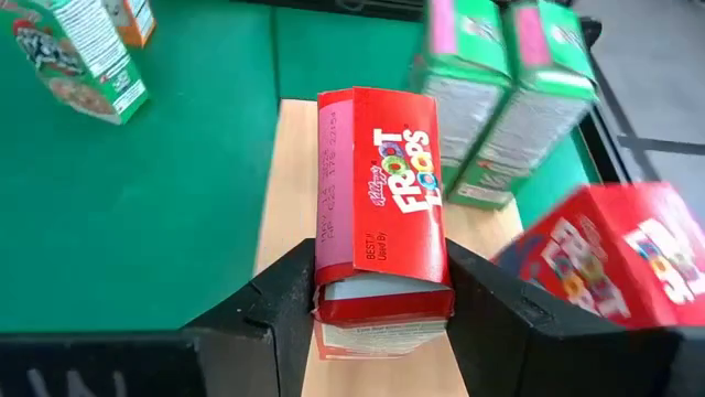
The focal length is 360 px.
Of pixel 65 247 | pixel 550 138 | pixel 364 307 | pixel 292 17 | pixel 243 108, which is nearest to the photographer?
pixel 364 307

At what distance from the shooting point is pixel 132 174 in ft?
1.024

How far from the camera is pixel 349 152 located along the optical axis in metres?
0.101

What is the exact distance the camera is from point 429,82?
0.592 ft

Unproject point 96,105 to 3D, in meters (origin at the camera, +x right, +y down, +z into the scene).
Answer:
(-0.228, -0.084, 0.320)

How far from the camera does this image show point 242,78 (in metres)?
0.390

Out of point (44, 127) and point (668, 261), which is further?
point (44, 127)

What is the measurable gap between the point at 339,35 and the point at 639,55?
2218 millimetres

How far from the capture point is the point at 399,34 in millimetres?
468

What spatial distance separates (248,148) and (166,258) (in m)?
0.123

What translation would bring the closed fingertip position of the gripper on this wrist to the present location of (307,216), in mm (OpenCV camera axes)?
(-41, -6, 151)

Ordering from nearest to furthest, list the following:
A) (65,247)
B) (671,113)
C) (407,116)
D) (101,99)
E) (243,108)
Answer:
(407,116), (65,247), (101,99), (243,108), (671,113)

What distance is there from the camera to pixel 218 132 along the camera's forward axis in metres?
0.347

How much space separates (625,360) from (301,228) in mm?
222

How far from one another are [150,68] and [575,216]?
1.349 ft

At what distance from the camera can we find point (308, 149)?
29.1cm

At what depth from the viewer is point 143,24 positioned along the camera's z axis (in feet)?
1.287

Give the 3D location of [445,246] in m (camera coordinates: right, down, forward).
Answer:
(0.025, 0.012, 0.095)

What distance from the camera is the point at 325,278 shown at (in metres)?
0.088

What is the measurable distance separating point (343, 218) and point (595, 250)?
114mm

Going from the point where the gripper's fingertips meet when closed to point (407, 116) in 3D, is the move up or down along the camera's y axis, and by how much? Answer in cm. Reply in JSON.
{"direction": "up", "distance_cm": 4.4}

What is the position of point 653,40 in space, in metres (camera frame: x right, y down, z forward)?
(1.718, -0.896, 2.020)

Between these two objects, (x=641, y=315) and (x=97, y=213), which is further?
(x=97, y=213)

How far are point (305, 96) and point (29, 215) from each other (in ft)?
0.859

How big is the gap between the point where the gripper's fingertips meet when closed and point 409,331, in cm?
2.1

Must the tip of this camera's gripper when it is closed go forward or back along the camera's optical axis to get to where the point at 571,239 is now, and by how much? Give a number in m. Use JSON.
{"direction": "forward", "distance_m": 0.047}

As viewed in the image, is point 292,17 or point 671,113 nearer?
point 292,17
